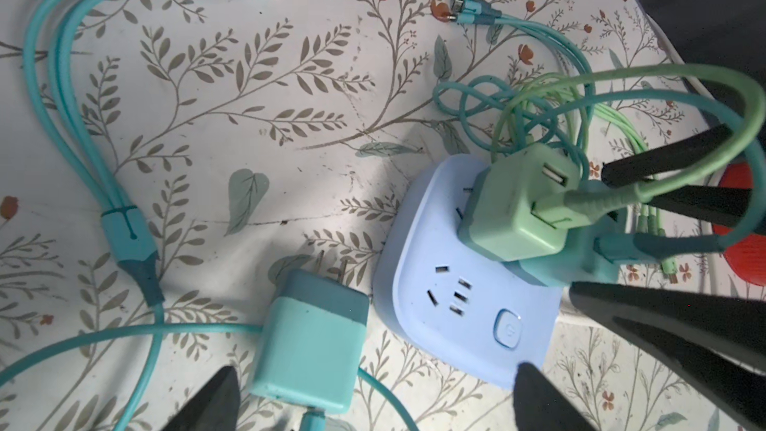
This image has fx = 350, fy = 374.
From the viewpoint of someone facing the lens, which side is the loose teal charger @ (x=308, y=347) on when compared to the pale green plug @ (x=511, y=206), left or right?
right
To touch the pale green plug @ (x=511, y=206) and then the loose teal charger @ (x=308, y=347), should the gripper travel to the right or left?
left
